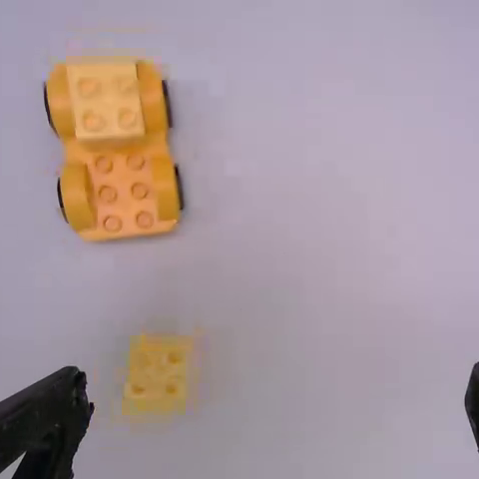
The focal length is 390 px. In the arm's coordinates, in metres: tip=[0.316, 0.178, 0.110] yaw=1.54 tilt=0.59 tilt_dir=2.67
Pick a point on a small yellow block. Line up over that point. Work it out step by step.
Small yellow block: at (159, 378)
Spot straight below the gripper: (212, 319)
Gap right in the picture: about -0.030 m
Gap up in the picture: about -0.028 m
Picture right, in the arm's axes = (cos(yaw), sin(yaw)) = (cos(1.54), sin(1.54)) = (0.031, 1.000)
Picture up, in the arm's axes = (-sin(yaw), cos(yaw)) = (-1.000, 0.031)
Move = gap right * picture right + gap up * picture up = -0.030 * (0.031, 1.000) + (-0.028) * (-1.000, 0.031) = (0.027, -0.031) m
New position = tip + move = (0.316, 0.178) + (0.027, -0.031) = (0.343, 0.147) m
Length of the move = sqrt(0.027^2 + (-0.031)^2) = 0.041 m
Lined up before moving (within 0.02 m)? 0.041 >= 0.02, so no
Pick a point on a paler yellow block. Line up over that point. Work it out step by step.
Paler yellow block: at (108, 105)
Spot straight below the gripper: (212, 319)
Gap right in the picture: about -0.054 m
Gap up in the picture: about 0.109 m
Picture right, in the arm's axes = (cos(yaw), sin(yaw)) = (cos(1.54), sin(1.54)) = (0.031, 1.000)
Picture up, in the arm's axes = (-sin(yaw), cos(yaw)) = (-1.000, 0.031)
Move = gap right * picture right + gap up * picture up = -0.054 * (0.031, 1.000) + 0.109 * (-1.000, 0.031) = (-0.111, -0.051) m
New position = tip + move = (0.316, 0.178) + (-0.111, -0.051) = (0.205, 0.127) m
Length of the move = sqrt((-0.111)^2 + (-0.051)^2) = 0.122 m
Lined up before moving (within 0.02 m)? 0.122 >= 0.02, so no
